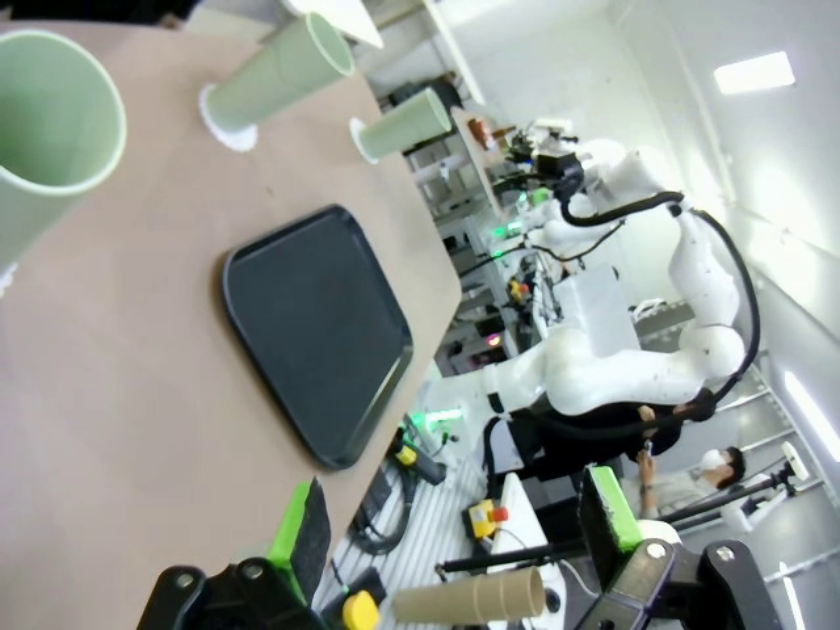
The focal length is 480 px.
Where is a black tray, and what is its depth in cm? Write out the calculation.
Location: (319, 322)
Edge pixels: (274, 233), (374, 431)
Apparent size = √((374 − 274)² + (431 − 233)²) = 222 px
Actual size ≈ 26.3 cm
Depth = focal length × actual size / apparent size = 480 × 26.3 / 222 = 56.9 cm
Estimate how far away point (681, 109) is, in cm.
366.6
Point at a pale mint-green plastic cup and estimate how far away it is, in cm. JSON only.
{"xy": [307, 55], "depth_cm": 42.0}
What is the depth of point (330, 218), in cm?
66.3
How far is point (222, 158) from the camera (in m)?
0.483
